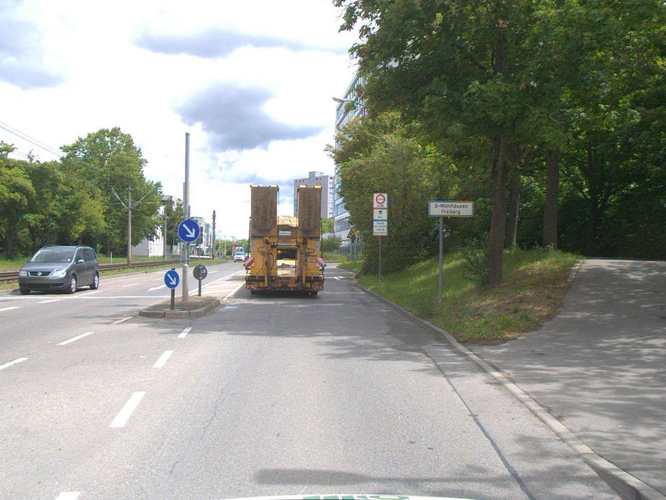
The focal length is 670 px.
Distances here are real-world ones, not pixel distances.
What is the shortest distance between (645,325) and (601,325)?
69 centimetres

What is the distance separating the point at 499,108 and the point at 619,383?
7.33m

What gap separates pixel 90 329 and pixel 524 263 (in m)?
12.0

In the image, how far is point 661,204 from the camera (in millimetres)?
26211

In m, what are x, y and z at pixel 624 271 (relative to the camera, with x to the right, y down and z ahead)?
(7.00, 0.48, 16.27)

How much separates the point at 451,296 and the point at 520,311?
12.2 ft

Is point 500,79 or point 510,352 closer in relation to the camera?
point 510,352

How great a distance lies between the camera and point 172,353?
32.1ft

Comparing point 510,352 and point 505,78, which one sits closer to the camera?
point 510,352

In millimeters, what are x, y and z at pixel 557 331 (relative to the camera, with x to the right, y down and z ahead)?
(3869, 1345, 11672)

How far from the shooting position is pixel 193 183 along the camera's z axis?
18.1m

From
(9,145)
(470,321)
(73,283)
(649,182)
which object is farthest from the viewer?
(9,145)

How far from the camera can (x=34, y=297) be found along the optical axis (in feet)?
67.5

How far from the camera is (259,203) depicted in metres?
20.9

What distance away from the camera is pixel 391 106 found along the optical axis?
53.2 ft

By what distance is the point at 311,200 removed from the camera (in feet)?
69.5

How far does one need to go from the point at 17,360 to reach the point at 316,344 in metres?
4.42

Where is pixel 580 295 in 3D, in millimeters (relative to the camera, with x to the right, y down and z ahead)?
(5193, 910, 14193)

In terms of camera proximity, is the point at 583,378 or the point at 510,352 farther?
the point at 510,352

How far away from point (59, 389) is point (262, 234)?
1390 centimetres

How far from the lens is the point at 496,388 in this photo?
761cm

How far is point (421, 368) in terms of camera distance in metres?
8.93

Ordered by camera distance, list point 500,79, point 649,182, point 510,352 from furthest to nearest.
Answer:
point 649,182 → point 500,79 → point 510,352
